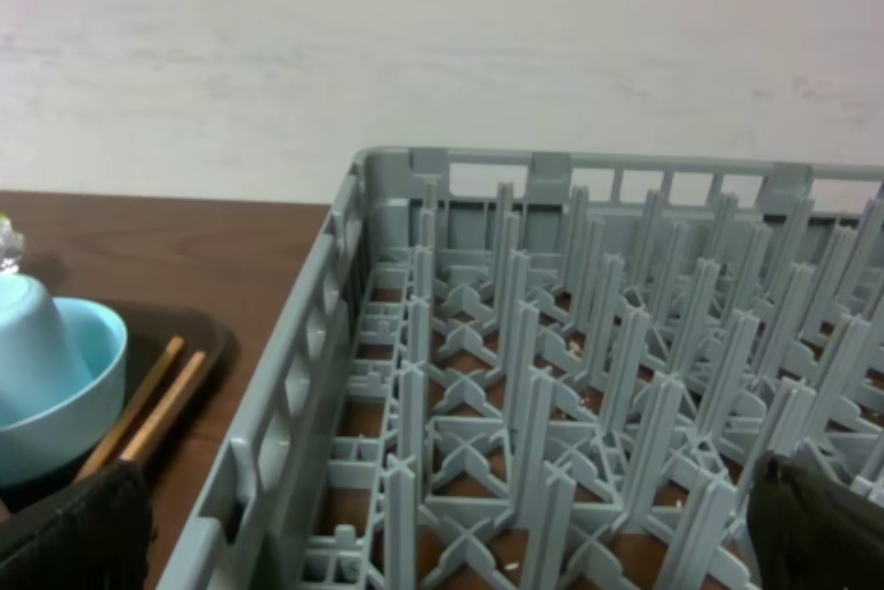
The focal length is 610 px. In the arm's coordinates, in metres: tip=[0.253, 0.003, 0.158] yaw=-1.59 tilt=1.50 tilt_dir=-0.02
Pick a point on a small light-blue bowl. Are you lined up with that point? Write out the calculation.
Small light-blue bowl: pixel (23, 450)
Going straight down, the gripper lands: below the image
Offset right in the image: about -0.193 m
Offset up in the image: about 0.140 m
Image right, in the arm's axes = (cos(yaw), sin(yaw)) = (cos(-1.59), sin(-1.59)) = (-0.019, -1.000)
Image up, in the arm's axes = (-sin(yaw), cos(yaw)) = (1.000, -0.019)
Move = offset right * image right + offset up * image up = -0.193 * (-0.019, -1.000) + 0.140 * (1.000, -0.019) = (0.144, 0.190) m
Target = tip + move = (0.253, 0.003) + (0.144, 0.190) = (0.397, 0.193) m
Length of the move = sqrt(0.144^2 + 0.190^2) = 0.238 m
Lined up (within 0.02 m)? 0.238 >= 0.02, so no
